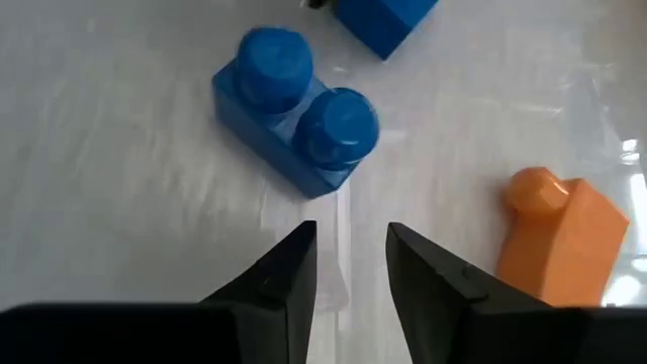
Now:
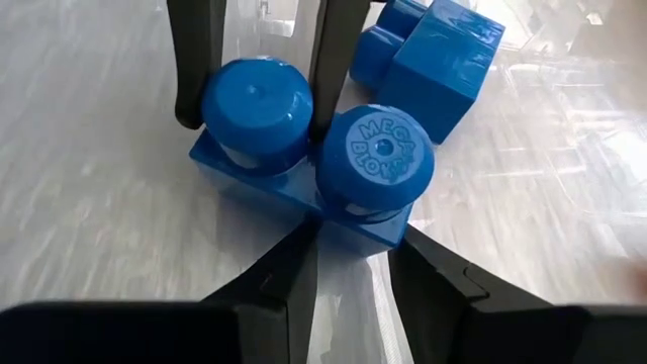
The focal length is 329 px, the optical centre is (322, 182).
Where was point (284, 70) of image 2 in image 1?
moved
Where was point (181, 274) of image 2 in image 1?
[169, 110]
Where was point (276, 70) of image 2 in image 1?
moved
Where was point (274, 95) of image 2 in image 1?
moved
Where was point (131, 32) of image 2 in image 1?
out of view
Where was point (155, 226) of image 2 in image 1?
[149, 70]
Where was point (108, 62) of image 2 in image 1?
out of view
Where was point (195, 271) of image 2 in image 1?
[180, 110]
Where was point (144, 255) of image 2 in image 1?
[141, 91]
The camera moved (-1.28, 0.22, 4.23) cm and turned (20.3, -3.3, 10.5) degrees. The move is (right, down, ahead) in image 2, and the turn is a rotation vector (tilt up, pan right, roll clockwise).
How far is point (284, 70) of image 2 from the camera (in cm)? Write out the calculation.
Match in image 1: it moved, so can't triangulate
Depth by eye: about 9.3 cm
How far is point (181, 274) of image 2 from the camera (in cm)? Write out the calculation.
Match in image 1: (169, 110)
Lens distortion: small
Corrected for the turn = (169, 110) rotated by (-20.3, 3.3, -10.5) degrees = (192, 254)
Disparity in y = 254 - 274 = -20 px
Pixels from centre = 254 - 182 = 72 px
Depth = (focal length * move down - pixels from centre * move ahead) / disparity = (329 * 0.22 - 72 * 4.23) / (-20) = (72.38 - 304.56) / (-20) = -232.18 / (-20) = 11.6 cm
